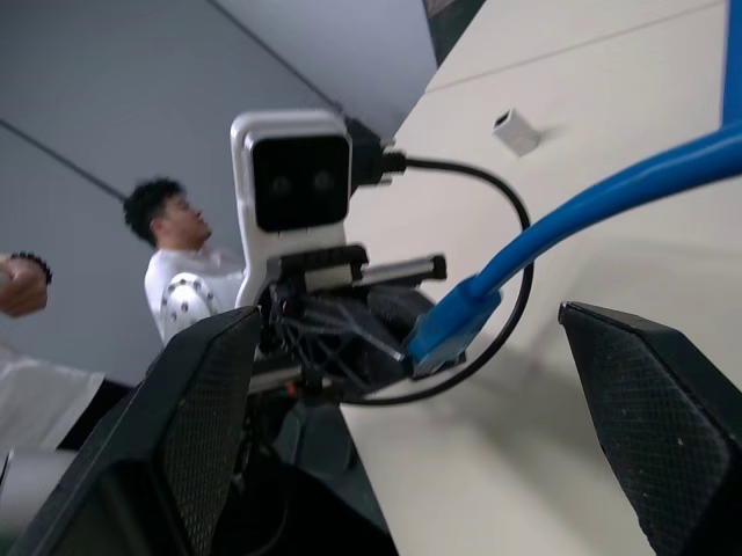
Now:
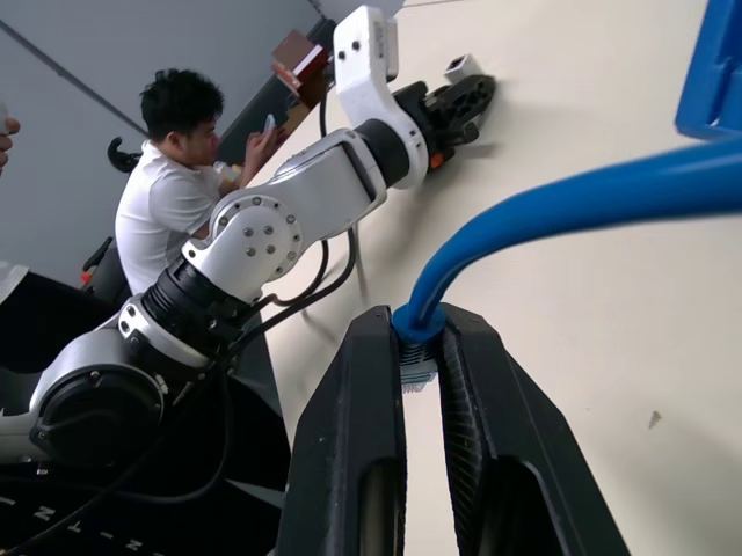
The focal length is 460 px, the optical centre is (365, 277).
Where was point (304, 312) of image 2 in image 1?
hidden
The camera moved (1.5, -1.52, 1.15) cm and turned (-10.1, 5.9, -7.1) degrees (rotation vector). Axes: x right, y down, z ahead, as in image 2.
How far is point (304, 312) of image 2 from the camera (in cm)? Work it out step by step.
Same point in image 1: hidden, so can't triangulate
Estimated depth ≈ 38.4 cm
